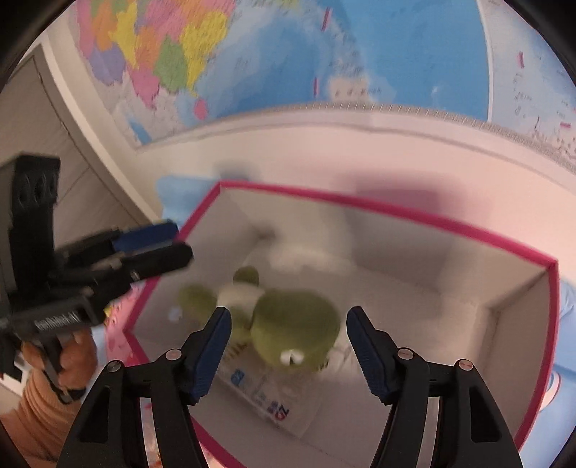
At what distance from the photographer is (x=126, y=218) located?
1118mm

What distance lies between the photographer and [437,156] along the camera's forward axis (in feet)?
0.371

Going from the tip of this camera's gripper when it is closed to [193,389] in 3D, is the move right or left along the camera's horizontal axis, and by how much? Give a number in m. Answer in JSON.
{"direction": "left", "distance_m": 0.034}

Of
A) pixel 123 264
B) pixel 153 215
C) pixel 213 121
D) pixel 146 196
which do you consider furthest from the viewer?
pixel 153 215

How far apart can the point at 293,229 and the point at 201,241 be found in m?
0.091

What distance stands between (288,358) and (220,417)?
73 mm

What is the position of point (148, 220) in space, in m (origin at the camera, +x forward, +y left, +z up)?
(1.246, 0.939, 0.222)

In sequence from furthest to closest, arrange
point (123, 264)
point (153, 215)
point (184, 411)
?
point (153, 215), point (123, 264), point (184, 411)

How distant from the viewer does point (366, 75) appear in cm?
9.7

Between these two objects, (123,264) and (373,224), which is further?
(373,224)

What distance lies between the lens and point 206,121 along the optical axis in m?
0.223

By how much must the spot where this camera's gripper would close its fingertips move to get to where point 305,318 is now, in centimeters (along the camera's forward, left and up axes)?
(1.2, -0.9, -0.6)

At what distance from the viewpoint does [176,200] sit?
16.50 inches

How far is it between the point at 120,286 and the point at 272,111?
175mm

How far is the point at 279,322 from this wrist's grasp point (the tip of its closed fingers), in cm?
1.6

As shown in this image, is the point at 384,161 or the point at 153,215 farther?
the point at 153,215

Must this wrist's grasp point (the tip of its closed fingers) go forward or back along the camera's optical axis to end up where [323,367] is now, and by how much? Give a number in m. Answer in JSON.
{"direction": "forward", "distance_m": 0.034}

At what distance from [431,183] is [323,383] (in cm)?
17.4

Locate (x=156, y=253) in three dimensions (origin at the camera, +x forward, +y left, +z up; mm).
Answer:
(111, 77, 0)

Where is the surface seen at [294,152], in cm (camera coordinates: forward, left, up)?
(19.5, -0.5, 9.5)

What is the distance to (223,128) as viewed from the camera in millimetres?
219

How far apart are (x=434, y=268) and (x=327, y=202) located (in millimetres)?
93

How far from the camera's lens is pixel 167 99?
218 millimetres

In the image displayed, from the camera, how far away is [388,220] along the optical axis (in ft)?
0.420

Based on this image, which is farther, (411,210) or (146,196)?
(146,196)

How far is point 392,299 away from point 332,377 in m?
0.084

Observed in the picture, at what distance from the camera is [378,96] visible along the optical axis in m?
0.105
